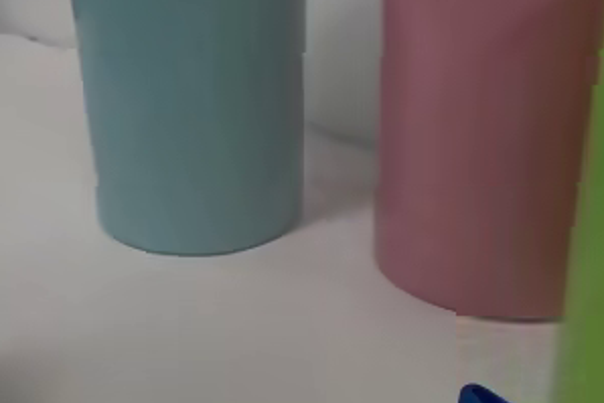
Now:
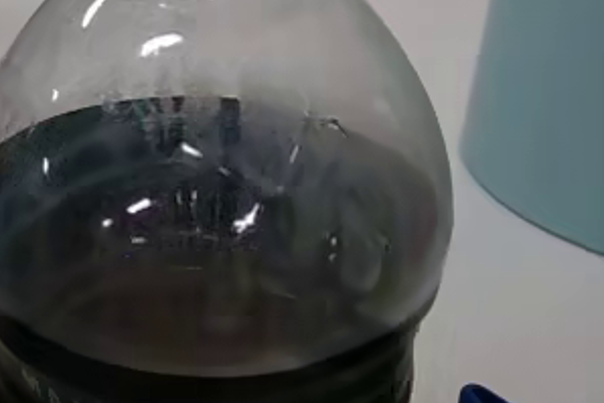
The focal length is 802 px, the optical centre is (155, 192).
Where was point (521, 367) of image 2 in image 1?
[84, 308]
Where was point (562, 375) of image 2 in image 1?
[104, 308]
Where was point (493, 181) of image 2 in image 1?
[104, 221]
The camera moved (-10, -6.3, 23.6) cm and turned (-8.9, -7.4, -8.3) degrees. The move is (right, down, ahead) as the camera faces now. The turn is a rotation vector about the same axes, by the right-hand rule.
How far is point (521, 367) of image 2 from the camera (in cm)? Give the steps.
In image 1: (84, 308)
Lens distortion: small
Without the rotation = (84, 308) rotated by (8.9, 7.4, 8.3) degrees = (181, 179)
Parallax in x = 181 − 521 = -340 px
Pixels from centre = 181 − 155 = 26 px
Depth = (focal length × move right − pixels from centre × move ahead) ÷ parallax = (802 × (-10) − 26 × 23.6) ÷ (-340) = (-8020 − 613.6) ÷ (-340) = -8633.6 ÷ (-340) = 25.4 cm
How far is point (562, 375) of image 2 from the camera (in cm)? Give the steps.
In image 1: (104, 308)
Lens distortion: small
Without the rotation = (104, 308) rotated by (8.9, 7.4, 8.3) degrees = (200, 182)
Parallax in x = 200 − 562 = -362 px
Pixels from centre = 200 − 155 = 45 px
Depth = (focal length × move right − pixels from centre × move ahead) ÷ parallax = (802 × (-10) − 45 × 23.6) ÷ (-362) = (-8020 − 1062) ÷ (-362) = -9082 ÷ (-362) = 25.1 cm
